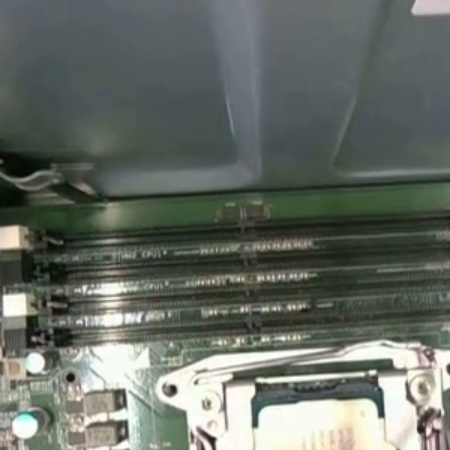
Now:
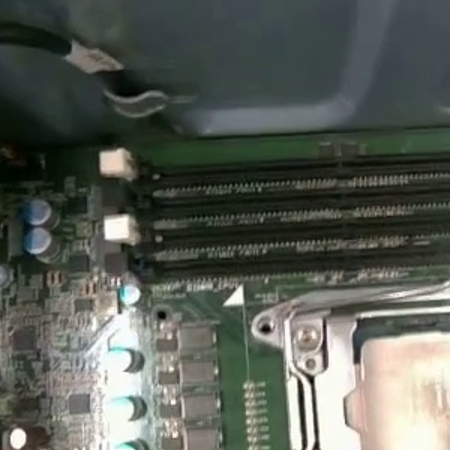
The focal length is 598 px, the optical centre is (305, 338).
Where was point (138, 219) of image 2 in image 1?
[38, 293]
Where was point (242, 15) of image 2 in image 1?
[113, 119]
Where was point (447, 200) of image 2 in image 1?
[351, 263]
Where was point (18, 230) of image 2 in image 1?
out of view
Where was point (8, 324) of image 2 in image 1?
out of view
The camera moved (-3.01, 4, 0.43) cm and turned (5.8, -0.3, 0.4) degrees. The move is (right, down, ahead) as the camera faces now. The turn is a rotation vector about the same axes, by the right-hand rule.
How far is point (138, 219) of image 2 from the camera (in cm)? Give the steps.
Same point in image 1: (38, 293)
Lens distortion: small
With the camera's turn undone = (38, 293) rotated by (-5.8, 0.3, -0.4) degrees = (42, 356)
Shift in y = 356 − 219 = 137 px
Pixels from centre = 356 − 338 = 18 px
Depth = (focal length × move down − pixels from centre × move ahead) ÷ shift = (598 × 4 − 18 × 0.43) ÷ 137 = (2392 − 7.74) ÷ 137 = 2384.26 ÷ 137 = 17.4 cm
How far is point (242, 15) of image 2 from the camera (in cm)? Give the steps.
Same point in image 1: (113, 119)
Lens distortion: small
With the camera's turn undone = (113, 119) rotated by (-5.8, 0.3, -0.4) degrees = (121, 187)
Shift in y = 187 − 15 = 172 px
Pixels from centre = 187 − 338 = -151 px
Depth = (focal length × move down − pixels from centre × move ahead) ÷ shift = (598 × 4 − (-151) × 0.43) ÷ 172 = (2392 − (-64.93)) ÷ 172 = 2456.93 ÷ 172 = 14.3 cm
